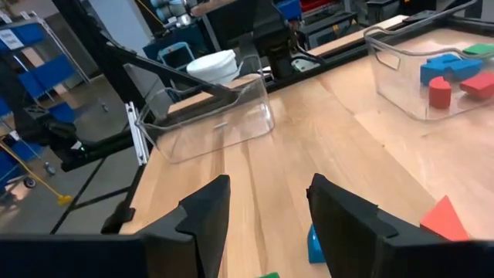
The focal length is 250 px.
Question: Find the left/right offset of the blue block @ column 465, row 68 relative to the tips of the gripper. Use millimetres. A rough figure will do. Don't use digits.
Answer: right by two hundred seventy-nine millimetres

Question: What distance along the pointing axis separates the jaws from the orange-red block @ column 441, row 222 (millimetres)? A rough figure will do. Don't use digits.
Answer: seventy-eight millimetres

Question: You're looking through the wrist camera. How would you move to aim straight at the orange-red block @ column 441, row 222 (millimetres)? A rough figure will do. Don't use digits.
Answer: right by one hundred fifty-four millimetres and down by eighty-four millimetres

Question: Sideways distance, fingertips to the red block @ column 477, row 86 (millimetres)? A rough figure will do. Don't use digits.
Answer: right by two hundred ninety-seven millimetres

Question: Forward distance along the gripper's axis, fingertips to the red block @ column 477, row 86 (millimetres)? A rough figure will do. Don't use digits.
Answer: two hundred forty-three millimetres

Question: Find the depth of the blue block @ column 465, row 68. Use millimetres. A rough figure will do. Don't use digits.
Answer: three hundred thirty millimetres

